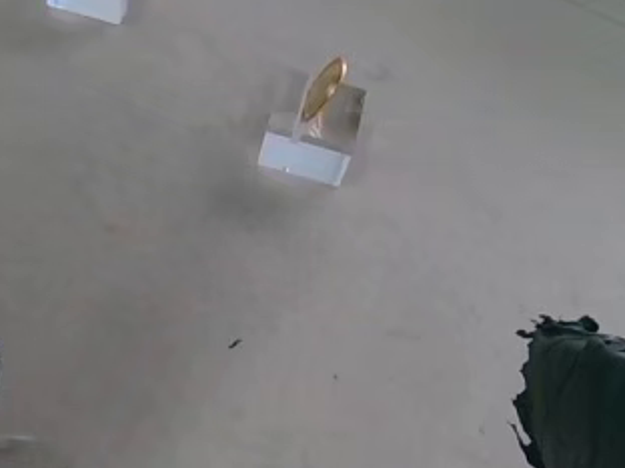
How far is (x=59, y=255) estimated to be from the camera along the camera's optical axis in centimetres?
22.1

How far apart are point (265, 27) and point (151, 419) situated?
0.174 metres

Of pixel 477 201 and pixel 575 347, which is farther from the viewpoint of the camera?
pixel 477 201

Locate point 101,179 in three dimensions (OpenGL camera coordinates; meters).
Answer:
(-0.067, 0.017, -0.244)

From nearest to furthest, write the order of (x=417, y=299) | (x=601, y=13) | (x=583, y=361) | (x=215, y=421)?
(x=583, y=361), (x=215, y=421), (x=417, y=299), (x=601, y=13)

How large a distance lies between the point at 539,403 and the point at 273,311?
0.131 m

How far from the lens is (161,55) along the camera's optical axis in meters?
0.289

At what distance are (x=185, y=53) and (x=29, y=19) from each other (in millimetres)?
59

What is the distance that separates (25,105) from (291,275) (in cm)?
10.6

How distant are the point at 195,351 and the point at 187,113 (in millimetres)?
96

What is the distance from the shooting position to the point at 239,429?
0.200 meters

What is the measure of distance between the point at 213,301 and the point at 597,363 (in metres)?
0.147

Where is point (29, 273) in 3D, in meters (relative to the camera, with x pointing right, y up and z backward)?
(-0.080, -0.011, -0.214)

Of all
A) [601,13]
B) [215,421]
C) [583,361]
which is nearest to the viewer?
[583,361]

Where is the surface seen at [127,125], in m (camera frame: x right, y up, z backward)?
(-0.062, 0.037, -0.262)

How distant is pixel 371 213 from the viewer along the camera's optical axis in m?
0.262

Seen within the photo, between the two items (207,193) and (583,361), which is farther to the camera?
(207,193)

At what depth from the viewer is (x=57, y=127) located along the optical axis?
0.253 m

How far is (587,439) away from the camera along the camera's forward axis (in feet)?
0.297

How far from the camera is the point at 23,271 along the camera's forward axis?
0.214 m

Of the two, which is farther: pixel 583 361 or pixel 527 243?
pixel 527 243

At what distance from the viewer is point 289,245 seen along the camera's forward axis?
24.5 cm

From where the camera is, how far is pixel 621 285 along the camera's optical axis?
270 mm
